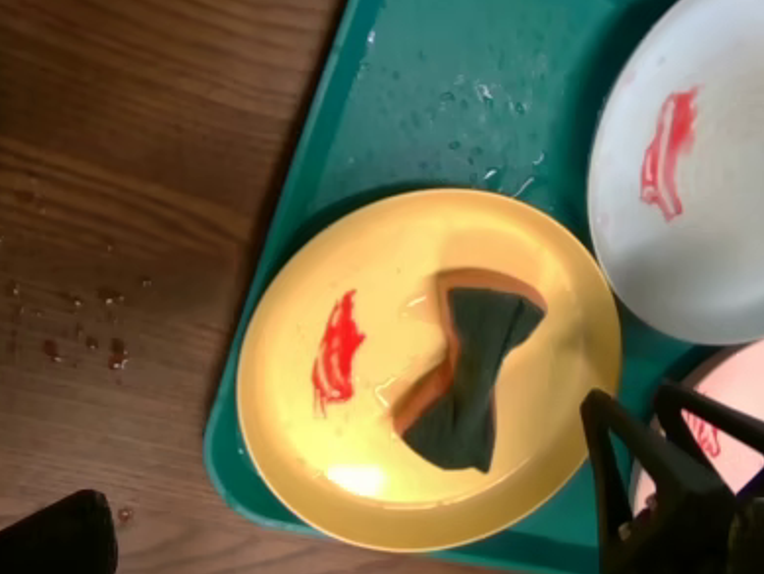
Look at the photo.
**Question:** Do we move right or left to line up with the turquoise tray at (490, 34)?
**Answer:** Right.

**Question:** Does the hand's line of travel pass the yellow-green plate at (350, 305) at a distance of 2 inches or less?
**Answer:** No.

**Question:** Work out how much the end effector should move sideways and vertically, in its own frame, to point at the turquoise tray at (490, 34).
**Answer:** Right by 1.2 inches, up by 2.1 inches.

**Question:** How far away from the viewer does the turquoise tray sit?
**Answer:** About 11.0 inches.

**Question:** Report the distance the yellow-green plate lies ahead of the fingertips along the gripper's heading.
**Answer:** About 7.7 inches.

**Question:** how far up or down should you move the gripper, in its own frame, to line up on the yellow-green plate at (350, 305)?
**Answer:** Down by 2.4 inches.

